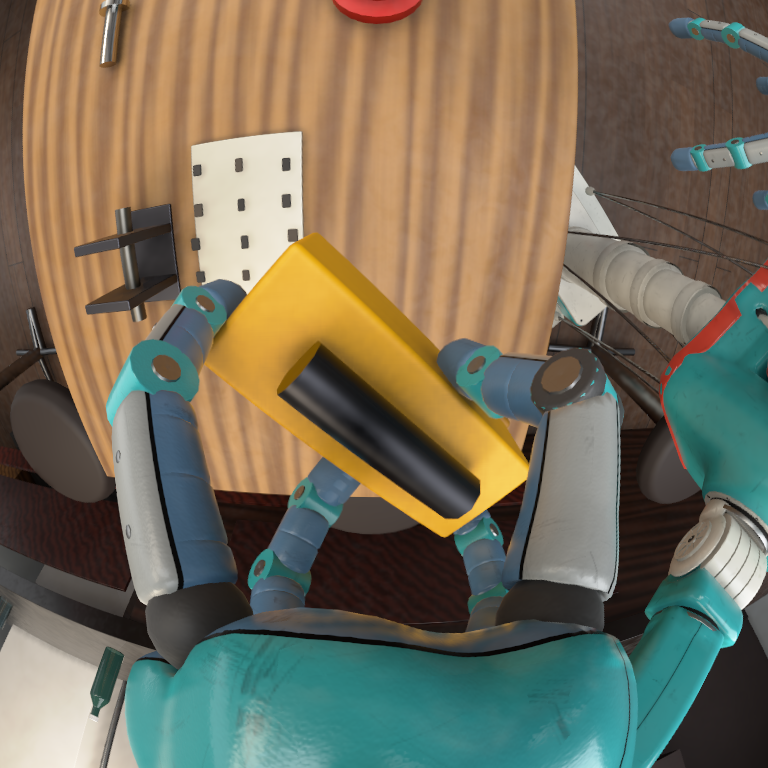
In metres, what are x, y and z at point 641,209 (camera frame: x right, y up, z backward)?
(0.998, 0.676, -1.100)

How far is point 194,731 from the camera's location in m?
0.021

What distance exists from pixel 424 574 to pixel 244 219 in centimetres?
98.9

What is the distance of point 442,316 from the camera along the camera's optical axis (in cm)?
46.9

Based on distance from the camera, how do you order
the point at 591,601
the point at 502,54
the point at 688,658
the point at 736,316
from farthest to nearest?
the point at 736,316 → the point at 502,54 → the point at 688,658 → the point at 591,601

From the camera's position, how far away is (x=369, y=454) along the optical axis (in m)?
0.087

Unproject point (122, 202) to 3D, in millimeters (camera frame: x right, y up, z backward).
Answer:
(-348, 241, -371)

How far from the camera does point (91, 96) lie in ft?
0.938

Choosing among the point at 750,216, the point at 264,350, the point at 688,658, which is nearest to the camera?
the point at 264,350

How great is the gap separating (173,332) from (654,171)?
1.660 m

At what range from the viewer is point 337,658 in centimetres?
2.6

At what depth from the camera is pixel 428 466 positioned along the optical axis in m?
0.092

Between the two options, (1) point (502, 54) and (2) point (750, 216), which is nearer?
(1) point (502, 54)

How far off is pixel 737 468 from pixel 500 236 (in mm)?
382

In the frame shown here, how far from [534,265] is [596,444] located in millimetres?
445

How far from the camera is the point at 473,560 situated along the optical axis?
11.7cm

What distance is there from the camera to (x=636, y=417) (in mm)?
1585

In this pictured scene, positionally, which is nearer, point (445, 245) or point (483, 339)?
point (445, 245)

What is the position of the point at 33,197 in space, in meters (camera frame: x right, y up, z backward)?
(-0.538, 0.286, -0.341)

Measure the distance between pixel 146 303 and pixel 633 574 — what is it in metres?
1.436

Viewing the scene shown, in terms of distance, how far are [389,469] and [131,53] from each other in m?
0.583

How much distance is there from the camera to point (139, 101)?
1.003ft

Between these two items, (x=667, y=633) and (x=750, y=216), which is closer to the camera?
(x=667, y=633)
